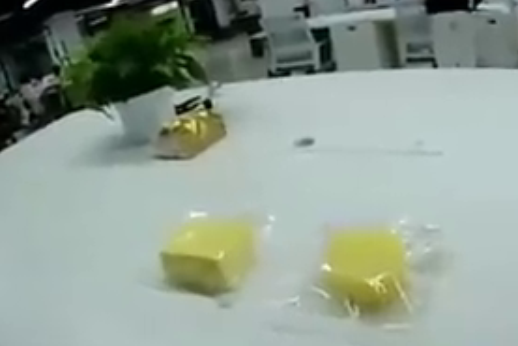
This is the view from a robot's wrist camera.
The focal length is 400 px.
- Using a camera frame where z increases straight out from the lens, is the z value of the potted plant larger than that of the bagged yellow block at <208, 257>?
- yes
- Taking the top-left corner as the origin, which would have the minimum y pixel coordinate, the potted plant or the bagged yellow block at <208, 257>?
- the potted plant
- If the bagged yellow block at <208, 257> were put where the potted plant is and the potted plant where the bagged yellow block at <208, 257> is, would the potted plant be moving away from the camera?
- no
